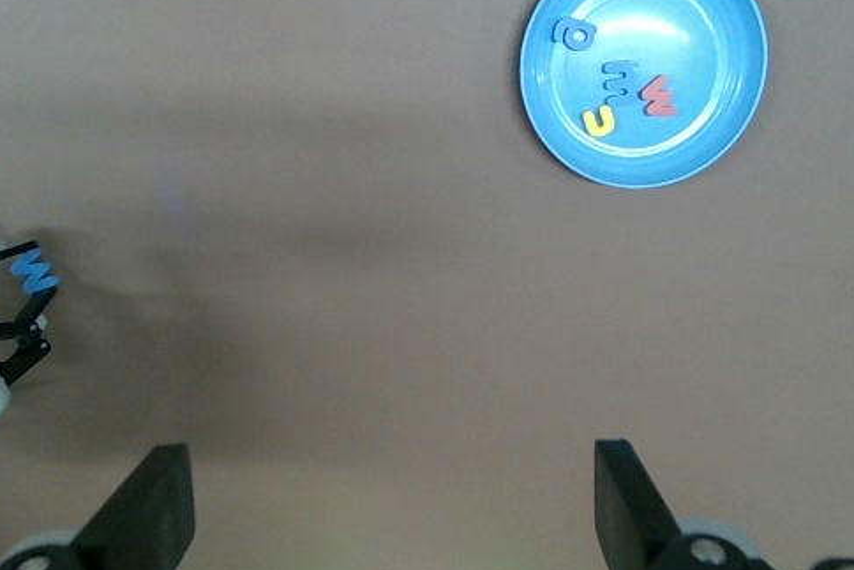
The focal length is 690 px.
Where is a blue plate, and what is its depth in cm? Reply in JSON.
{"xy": [644, 50], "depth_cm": 55.7}
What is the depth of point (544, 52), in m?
0.56
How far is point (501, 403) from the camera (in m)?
0.64
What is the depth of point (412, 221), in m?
0.60
